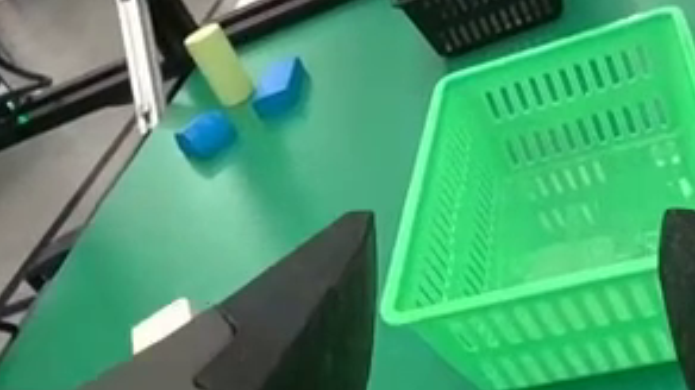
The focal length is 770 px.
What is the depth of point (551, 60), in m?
0.331
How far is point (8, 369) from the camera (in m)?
0.408
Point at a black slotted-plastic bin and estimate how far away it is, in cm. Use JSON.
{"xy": [455, 8], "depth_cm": 47.3}
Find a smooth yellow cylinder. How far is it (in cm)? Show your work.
Location: (208, 43)
Edge pixels: (198, 29), (242, 102)
Size in pixels = √((242 − 198)² + (102 − 29)²) = 85 px
Physical size ≈ 6.4 cm
Depth = focal length × physical size ÷ size in pixels = 770 × 6.4 ÷ 85 = 58.0 cm
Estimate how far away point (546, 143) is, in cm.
35.1
